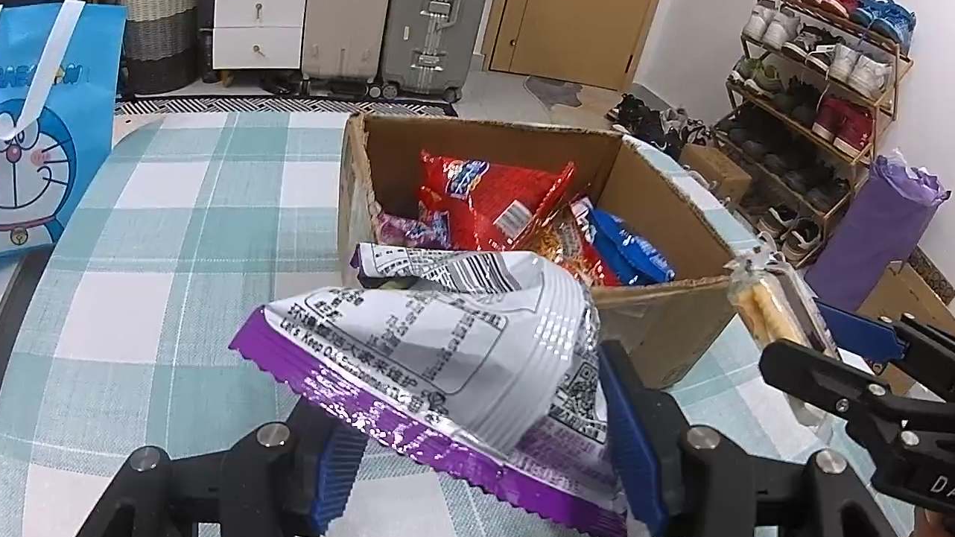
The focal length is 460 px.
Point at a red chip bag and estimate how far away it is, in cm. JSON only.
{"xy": [495, 203], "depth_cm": 31.8}
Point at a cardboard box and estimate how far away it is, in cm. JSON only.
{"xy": [670, 325], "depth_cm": 27.1}
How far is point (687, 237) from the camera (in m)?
0.342
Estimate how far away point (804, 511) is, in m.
0.054
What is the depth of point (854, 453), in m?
0.296
